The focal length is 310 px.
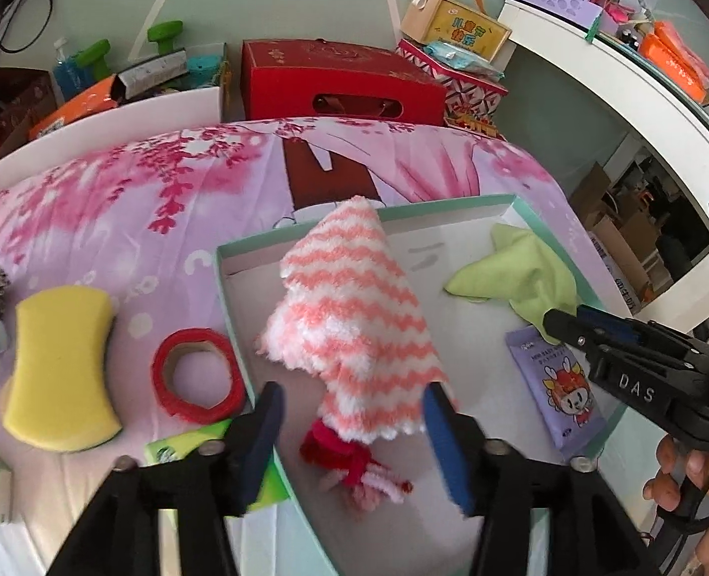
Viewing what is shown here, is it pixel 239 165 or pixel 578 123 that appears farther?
pixel 578 123

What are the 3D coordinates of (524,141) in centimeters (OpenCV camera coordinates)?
(63.6, -56.5, 94.2)

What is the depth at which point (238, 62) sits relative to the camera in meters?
0.46

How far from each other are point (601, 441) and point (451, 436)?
0.602ft

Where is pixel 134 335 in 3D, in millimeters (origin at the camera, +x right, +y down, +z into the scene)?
(-139, 27, 158)

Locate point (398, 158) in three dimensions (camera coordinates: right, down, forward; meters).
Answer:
(0.048, -0.142, 0.314)

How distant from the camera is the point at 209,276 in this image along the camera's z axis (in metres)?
0.19

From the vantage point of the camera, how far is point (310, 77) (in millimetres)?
364

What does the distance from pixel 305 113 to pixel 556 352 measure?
428 mm

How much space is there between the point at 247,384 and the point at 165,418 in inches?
2.38

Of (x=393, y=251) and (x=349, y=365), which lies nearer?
(x=349, y=365)

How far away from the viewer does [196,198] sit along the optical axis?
229 millimetres

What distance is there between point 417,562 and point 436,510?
0.113 ft

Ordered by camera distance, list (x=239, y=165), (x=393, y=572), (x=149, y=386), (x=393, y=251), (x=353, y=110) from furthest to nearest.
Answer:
(x=353, y=110)
(x=239, y=165)
(x=393, y=251)
(x=149, y=386)
(x=393, y=572)

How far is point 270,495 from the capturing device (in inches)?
4.48

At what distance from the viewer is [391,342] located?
155mm

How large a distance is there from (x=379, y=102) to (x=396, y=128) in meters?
0.11

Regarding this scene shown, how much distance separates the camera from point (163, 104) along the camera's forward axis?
26.8cm

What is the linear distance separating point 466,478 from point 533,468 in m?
0.02

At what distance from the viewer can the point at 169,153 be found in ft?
0.84

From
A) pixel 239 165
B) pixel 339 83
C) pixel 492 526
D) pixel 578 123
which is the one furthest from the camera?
pixel 578 123

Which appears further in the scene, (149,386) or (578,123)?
(578,123)

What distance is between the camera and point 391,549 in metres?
0.12
